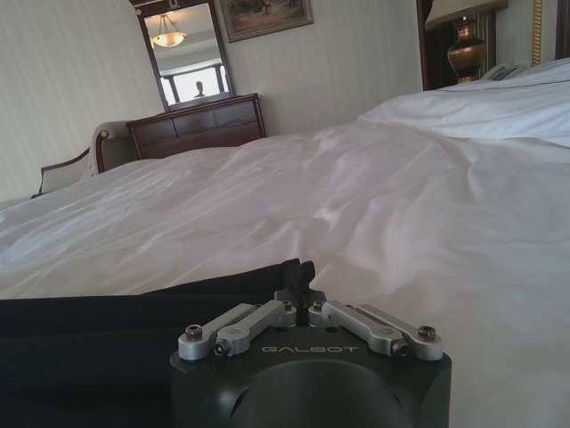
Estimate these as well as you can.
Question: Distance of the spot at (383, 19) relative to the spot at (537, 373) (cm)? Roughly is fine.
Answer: 366 centimetres.

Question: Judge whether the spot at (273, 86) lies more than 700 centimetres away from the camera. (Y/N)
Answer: N.

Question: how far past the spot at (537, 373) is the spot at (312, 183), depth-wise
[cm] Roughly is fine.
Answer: 42 centimetres.

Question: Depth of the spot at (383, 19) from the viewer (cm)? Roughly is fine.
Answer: 319 centimetres.

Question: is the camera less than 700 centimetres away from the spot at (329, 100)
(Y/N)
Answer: Y.

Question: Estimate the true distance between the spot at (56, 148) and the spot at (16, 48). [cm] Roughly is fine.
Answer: 94 centimetres.

